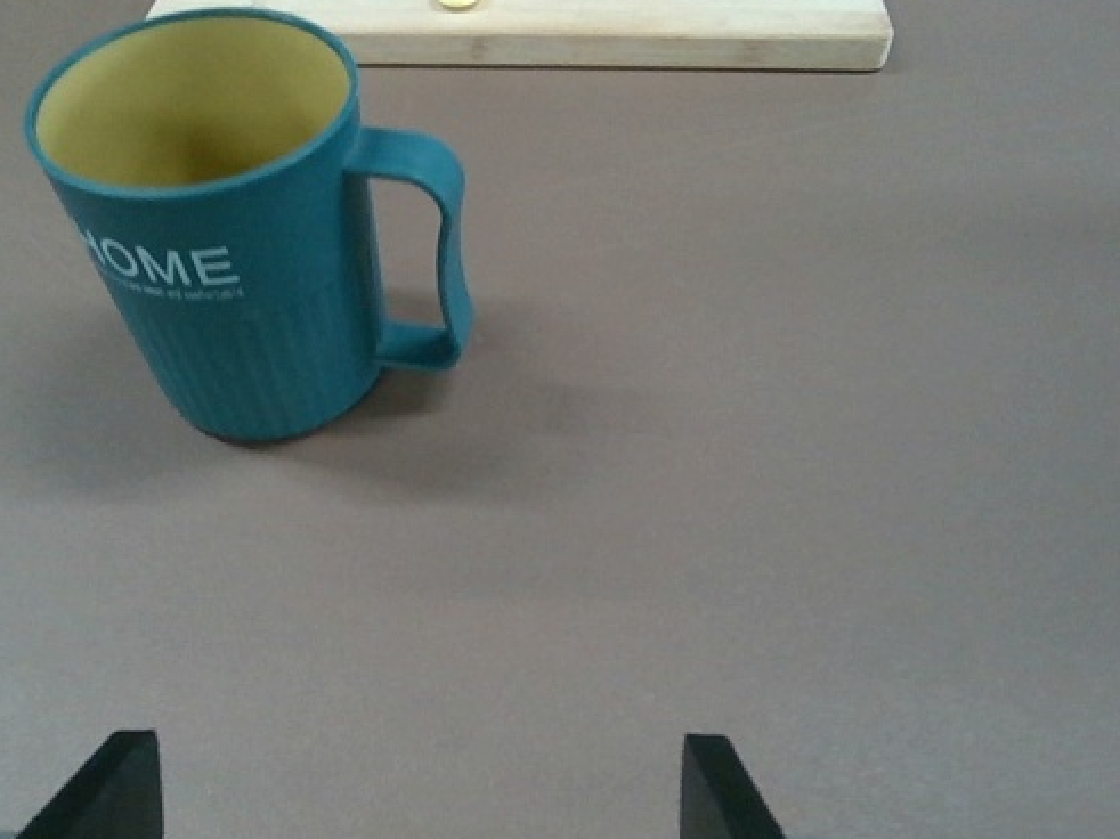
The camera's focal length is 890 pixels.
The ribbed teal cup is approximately 3 inches in width.
